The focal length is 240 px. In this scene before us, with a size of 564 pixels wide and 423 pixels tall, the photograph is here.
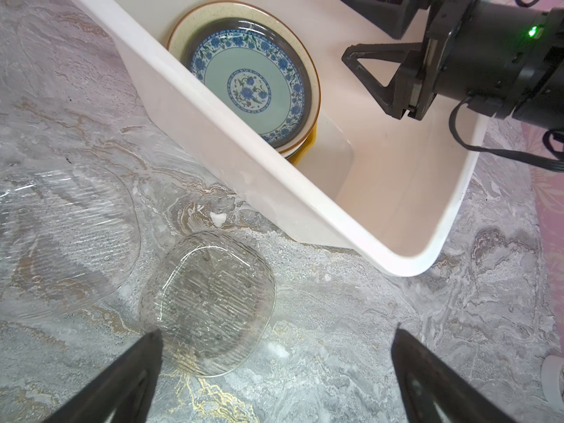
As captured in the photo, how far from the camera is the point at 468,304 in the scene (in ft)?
1.479

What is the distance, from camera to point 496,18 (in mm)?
154

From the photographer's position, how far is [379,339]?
0.373 meters

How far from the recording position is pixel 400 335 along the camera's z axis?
94 mm

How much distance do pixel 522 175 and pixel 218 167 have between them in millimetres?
708

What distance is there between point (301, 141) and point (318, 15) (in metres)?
0.142

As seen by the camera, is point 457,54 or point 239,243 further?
point 239,243

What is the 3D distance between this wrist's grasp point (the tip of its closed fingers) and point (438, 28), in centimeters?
18.8

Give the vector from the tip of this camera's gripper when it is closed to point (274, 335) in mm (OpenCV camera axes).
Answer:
(-8, 104, 221)

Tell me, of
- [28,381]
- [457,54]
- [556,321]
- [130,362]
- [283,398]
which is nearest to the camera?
[130,362]

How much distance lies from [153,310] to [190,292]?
4.1 cm

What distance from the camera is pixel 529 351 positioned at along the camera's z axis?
49.4 centimetres

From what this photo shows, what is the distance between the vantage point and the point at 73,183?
258 millimetres

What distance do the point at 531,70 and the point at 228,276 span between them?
0.314 m

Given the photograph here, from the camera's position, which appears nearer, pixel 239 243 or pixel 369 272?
pixel 239 243

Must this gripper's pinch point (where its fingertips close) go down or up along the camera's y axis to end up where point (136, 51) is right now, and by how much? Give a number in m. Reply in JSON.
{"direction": "up", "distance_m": 0.133}

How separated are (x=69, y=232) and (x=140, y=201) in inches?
2.91

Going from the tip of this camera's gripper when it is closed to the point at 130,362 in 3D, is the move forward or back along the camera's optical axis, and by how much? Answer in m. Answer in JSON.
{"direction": "back", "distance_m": 0.018}

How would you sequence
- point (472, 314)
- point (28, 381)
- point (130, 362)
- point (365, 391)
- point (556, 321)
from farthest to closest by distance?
point (556, 321) > point (472, 314) > point (365, 391) > point (28, 381) > point (130, 362)

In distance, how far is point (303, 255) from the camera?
0.346m

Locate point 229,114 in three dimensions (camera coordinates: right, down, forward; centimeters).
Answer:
(-3.2, -5.5, 14.3)

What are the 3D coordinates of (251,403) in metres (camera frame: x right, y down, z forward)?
(-0.038, 0.221, 0.296)

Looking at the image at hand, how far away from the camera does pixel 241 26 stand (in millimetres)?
282

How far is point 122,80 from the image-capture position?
0.946 ft

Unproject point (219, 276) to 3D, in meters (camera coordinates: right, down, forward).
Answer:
(-0.080, 0.076, 0.301)

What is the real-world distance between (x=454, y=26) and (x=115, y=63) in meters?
0.350

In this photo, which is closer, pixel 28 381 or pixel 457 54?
pixel 457 54
